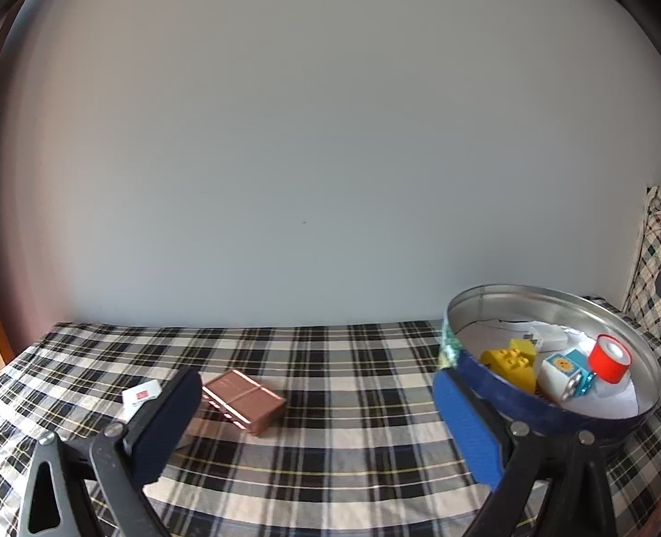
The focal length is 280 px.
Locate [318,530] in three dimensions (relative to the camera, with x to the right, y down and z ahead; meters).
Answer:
(-0.005, 0.156, 0.111)

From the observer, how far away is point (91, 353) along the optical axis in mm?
279

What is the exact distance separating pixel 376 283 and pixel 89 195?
490 millimetres

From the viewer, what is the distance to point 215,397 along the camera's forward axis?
20.9cm

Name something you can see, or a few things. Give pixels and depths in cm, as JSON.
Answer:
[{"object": "yellow studded brick", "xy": [508, 364], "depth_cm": 18.9}, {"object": "round metal tin", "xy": [507, 404], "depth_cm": 14.0}, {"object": "pale wall", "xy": [301, 161], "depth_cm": 33.5}, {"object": "brown box", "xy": [245, 404], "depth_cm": 20.5}]

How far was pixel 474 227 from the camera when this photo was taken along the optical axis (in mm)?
360

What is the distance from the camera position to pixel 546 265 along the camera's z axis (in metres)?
0.381

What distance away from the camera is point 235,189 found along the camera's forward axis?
34.1 cm

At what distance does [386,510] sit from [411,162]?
0.367 metres

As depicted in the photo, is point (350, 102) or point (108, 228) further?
point (108, 228)

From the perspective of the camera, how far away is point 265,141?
0.326 meters

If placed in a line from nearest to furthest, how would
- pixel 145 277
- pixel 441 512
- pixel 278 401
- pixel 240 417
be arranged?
pixel 441 512, pixel 240 417, pixel 278 401, pixel 145 277

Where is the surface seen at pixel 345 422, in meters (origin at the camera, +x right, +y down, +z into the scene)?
(0.014, 0.128, 0.207)

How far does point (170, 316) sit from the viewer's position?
0.376 m

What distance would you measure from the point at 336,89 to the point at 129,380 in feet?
1.431

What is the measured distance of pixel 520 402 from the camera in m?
0.132

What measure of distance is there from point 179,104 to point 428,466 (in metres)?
0.497

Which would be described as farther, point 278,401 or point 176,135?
point 176,135
